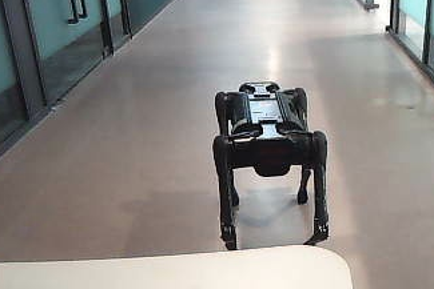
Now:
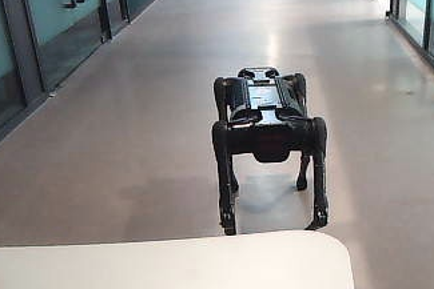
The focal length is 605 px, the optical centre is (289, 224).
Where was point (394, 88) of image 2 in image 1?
[394, 102]
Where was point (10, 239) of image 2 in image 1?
[10, 252]
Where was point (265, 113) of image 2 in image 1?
[265, 128]
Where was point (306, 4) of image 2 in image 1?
[306, 19]
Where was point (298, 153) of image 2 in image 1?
[299, 167]
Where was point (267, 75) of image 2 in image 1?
[268, 89]
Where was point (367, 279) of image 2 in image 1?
out of view
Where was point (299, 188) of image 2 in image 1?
[300, 201]
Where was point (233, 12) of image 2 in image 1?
[234, 27]
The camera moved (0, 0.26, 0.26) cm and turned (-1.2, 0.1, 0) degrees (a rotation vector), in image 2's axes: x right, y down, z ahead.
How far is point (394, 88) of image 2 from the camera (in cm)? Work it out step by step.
Match in image 1: (394, 102)
Lens distortion: small
Without the rotation = (394, 102) rotated by (1.2, -0.1, 0) degrees = (393, 89)
Shift in x = 393 - 394 = -1 px, too small to triangulate
Depth by eye ≈ 330.1 cm
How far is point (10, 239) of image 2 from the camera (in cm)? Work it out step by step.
Match in image 1: (10, 252)
Lens distortion: small
Without the rotation = (10, 252) rotated by (1.2, -0.1, 0) degrees = (9, 239)
Shift in x = 9 - 10 = -1 px, too small to triangulate
Depth by eye ≈ 197.5 cm
